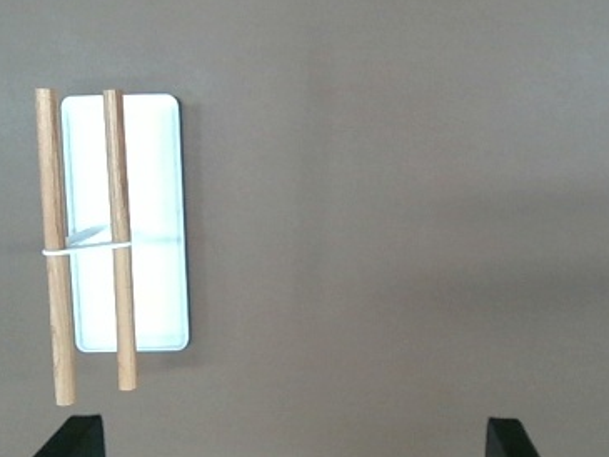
distant one of point column 441, row 125, point column 59, row 381:
point column 441, row 125
point column 217, row 292 distance from viewpoint:
62.5 centimeters
point column 176, row 125 depth value:
59.6 centimeters
d(point column 574, row 224, point column 441, row 125):
16.2 centimeters
point column 397, row 437 depth value:
64.2 centimeters
